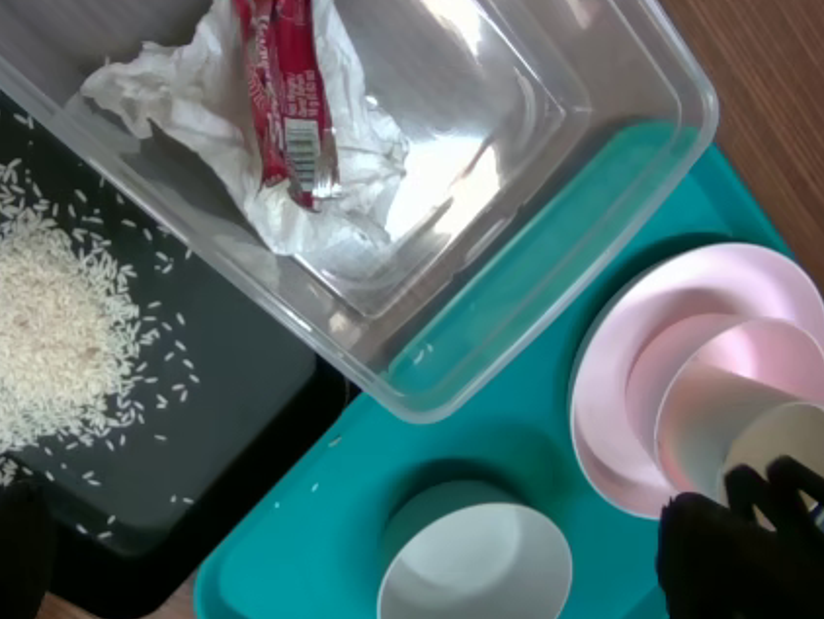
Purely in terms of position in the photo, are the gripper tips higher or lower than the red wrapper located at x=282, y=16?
Lower.

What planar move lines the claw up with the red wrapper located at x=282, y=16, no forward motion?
3.3 cm left, 5.9 cm up.

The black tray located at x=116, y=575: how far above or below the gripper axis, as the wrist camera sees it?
22.9 cm down.

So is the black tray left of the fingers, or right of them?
Left.

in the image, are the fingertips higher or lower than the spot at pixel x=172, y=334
Lower.

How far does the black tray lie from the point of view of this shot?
35.8 cm.

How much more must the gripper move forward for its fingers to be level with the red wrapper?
22.1 cm.

